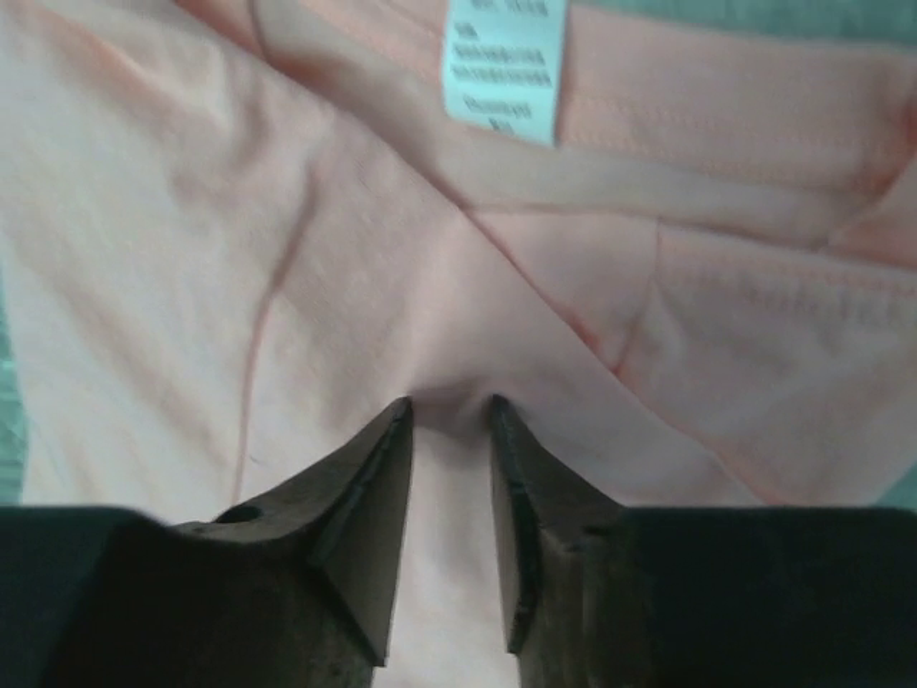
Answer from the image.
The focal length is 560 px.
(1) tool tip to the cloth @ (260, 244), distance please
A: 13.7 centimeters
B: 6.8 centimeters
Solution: B: 6.8 centimeters
